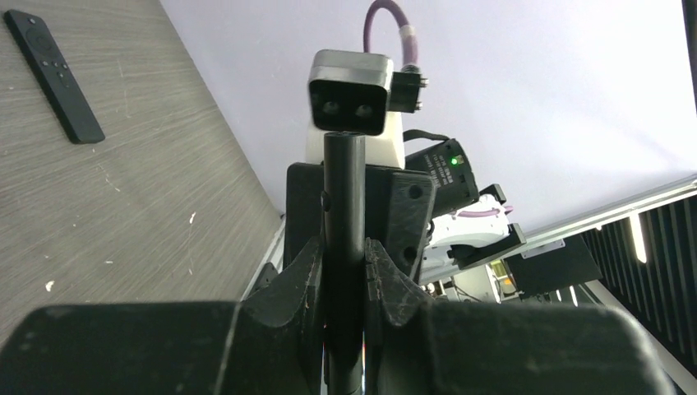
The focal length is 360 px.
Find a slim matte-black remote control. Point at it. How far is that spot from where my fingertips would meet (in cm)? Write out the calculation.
Where the fingertips would meet: at (340, 242), depth: about 14.9 cm
Slim matte-black remote control: at (32, 36), depth: about 38.7 cm
Forward = object depth - fingertip depth = 38.7 - 14.9 = 23.8 cm
Right of the fingertips: about -34.4 cm
Down from the fingertips: about -19.6 cm
Distance = sqrt(forward^2 + right^2 + down^2) = sqrt(23.8^2 + (-34.4)^2 + (-19.6)^2) = 46.2 cm
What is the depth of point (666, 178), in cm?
80.7
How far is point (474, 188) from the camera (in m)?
0.272
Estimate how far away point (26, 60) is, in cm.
38.2
